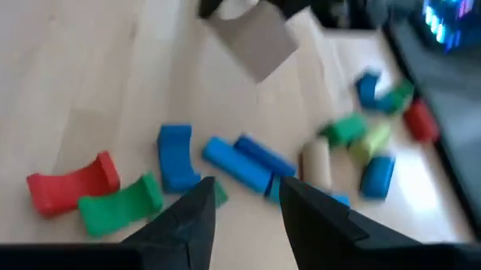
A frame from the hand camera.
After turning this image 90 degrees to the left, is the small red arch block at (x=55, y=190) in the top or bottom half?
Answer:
bottom
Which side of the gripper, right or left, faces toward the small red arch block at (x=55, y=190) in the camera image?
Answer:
left
